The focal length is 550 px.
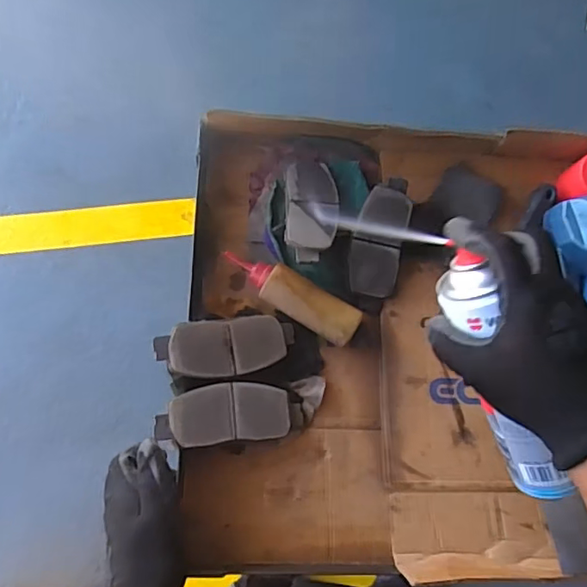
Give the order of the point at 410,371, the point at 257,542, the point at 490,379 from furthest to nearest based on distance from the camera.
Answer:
the point at 410,371
the point at 257,542
the point at 490,379

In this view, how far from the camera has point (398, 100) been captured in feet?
6.650

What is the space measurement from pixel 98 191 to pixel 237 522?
137.8 centimetres

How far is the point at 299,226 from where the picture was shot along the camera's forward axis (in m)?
0.583

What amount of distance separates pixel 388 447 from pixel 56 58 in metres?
1.800

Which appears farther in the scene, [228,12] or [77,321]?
[228,12]

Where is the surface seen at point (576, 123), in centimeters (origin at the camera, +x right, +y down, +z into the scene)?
(98.0, -58.9, 189.5)

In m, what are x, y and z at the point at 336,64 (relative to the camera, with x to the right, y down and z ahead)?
(0.160, -0.844, 2.019)

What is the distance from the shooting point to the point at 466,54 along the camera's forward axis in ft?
6.615

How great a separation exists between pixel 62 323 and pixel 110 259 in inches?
8.72

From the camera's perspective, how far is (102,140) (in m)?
1.706

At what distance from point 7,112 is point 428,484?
66.65 inches

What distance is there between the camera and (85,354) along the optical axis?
1498mm

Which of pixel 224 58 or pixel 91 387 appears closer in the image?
pixel 91 387

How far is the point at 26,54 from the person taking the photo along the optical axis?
5.908 feet

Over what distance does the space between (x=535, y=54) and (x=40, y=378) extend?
76.84 inches

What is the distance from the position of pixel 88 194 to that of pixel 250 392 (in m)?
1.334

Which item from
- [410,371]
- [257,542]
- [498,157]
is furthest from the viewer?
[498,157]

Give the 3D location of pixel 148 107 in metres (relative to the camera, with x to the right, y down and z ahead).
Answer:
(-0.471, -0.606, 1.777)

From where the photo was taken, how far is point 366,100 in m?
2.028

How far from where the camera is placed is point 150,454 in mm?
469

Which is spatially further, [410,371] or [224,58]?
[224,58]

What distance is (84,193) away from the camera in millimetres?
1660
